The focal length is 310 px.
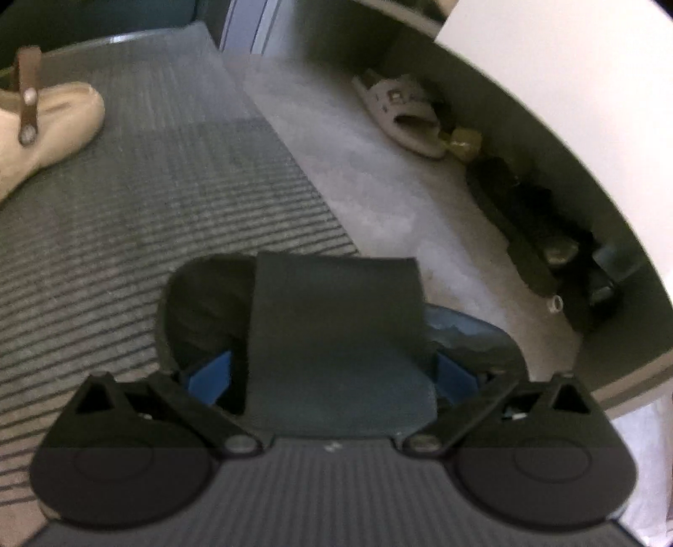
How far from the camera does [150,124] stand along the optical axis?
0.868 feet

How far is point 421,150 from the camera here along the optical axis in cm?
42.7

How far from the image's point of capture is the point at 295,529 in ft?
0.128

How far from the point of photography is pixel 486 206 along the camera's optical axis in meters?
0.411

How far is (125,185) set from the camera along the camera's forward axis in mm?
213

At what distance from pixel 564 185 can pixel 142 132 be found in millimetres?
612

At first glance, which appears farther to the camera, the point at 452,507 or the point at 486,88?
the point at 486,88

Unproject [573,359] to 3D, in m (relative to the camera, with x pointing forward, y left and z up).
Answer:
(0.321, -0.322, -0.107)

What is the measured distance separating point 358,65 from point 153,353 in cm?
71.8

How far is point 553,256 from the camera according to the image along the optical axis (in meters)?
0.340

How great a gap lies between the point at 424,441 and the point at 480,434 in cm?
1.4

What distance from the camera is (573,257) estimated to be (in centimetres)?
32.4

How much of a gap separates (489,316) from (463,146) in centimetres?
32.5

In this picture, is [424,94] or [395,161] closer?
[395,161]

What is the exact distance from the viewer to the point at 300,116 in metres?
0.374

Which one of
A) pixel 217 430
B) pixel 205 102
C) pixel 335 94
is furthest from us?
pixel 335 94

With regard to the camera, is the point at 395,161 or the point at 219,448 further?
the point at 395,161

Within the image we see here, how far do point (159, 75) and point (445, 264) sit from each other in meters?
0.463

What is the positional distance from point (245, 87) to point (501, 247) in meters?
0.426

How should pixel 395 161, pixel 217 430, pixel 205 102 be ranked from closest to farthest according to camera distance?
1. pixel 217 430
2. pixel 205 102
3. pixel 395 161

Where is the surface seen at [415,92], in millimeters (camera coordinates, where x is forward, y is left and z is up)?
(447, -135, 314)

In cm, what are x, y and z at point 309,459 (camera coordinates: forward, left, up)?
(5.8, 0.5, -3.8)

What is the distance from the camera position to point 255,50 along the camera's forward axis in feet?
1.555
